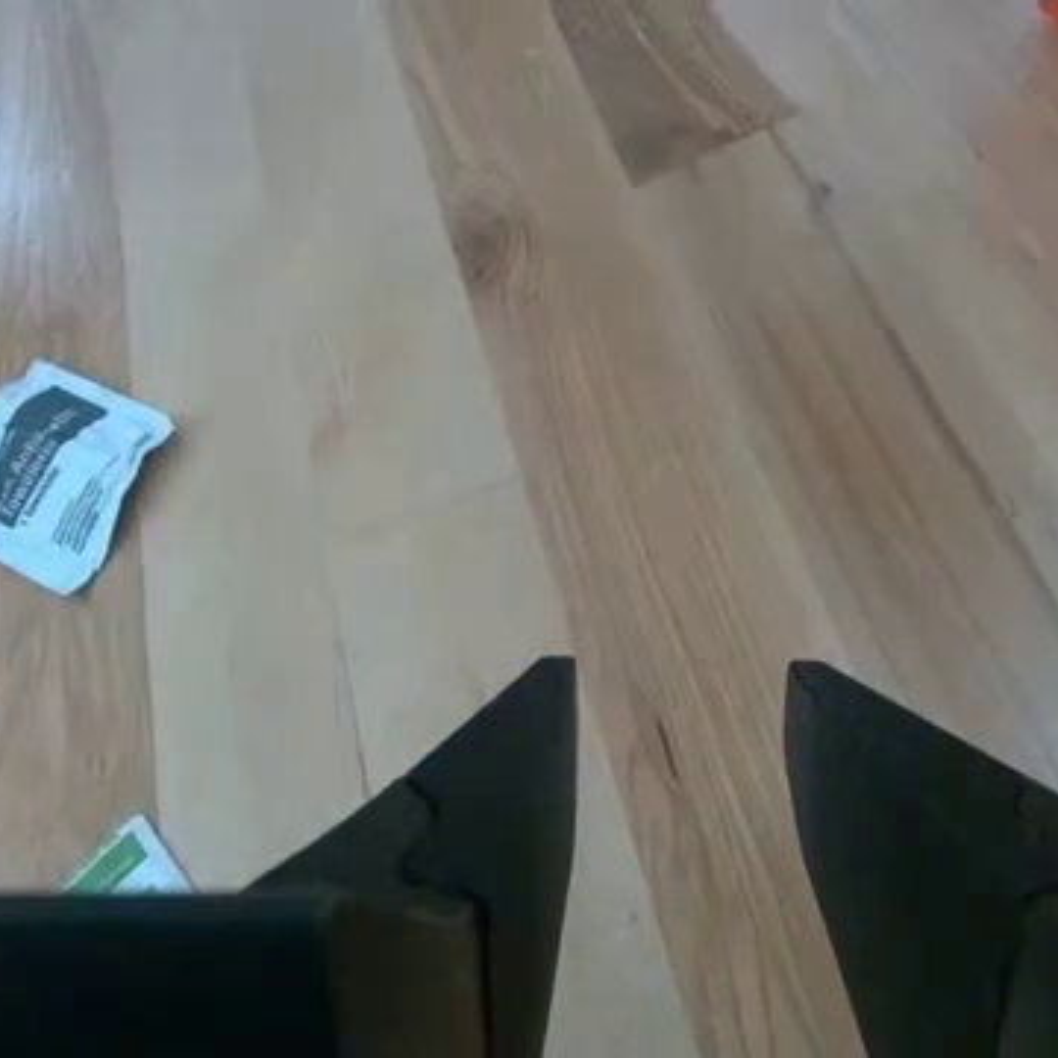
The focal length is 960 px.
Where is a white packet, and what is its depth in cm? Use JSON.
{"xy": [83, 430], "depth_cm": 23.0}
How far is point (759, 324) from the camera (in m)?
0.189
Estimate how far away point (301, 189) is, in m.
0.247
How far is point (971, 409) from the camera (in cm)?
16.9
